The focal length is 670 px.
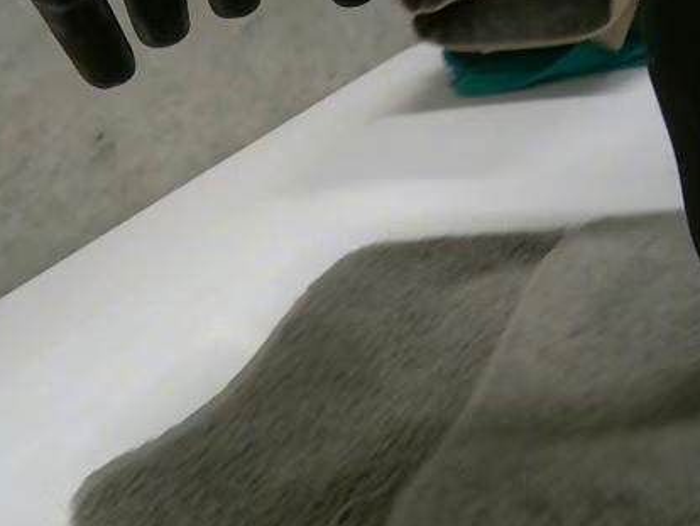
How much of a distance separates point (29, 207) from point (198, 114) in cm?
18.4

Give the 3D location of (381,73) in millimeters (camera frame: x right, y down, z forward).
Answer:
(36, -217, 752)

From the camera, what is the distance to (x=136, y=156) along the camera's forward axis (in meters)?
0.62

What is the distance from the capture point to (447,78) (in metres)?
0.61

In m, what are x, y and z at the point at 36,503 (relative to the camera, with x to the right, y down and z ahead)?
(-0.125, 0.095, 0.268)

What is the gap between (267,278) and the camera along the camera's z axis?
0.37 metres

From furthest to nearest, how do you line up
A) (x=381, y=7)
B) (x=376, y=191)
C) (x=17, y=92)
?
1. (x=381, y=7)
2. (x=17, y=92)
3. (x=376, y=191)

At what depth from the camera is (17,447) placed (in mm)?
314

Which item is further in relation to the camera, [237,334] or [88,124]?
[88,124]

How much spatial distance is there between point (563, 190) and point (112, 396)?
0.804 ft

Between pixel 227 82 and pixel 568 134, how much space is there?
0.40 meters

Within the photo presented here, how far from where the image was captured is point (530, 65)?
480mm

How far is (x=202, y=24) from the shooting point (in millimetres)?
653

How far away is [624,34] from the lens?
0.41m

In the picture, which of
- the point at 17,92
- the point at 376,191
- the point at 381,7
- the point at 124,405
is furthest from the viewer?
the point at 381,7

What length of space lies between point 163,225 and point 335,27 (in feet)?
1.15

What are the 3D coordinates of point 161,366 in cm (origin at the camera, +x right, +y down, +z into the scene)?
(-9.2, 5.0, 32.9)

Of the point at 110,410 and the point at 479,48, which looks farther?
the point at 479,48

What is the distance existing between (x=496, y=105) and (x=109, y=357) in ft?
1.04

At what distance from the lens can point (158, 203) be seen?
0.64m

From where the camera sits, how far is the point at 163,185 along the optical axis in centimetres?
64.5

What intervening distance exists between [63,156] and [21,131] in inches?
1.55
